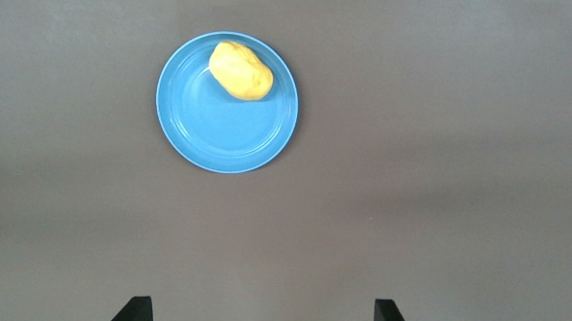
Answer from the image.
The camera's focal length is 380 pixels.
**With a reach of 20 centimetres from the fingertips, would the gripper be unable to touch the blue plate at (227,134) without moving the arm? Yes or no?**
Yes.

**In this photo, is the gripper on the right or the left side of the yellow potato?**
Right.

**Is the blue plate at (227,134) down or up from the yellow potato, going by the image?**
Down.

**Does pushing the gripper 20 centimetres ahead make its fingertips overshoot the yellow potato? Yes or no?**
No.

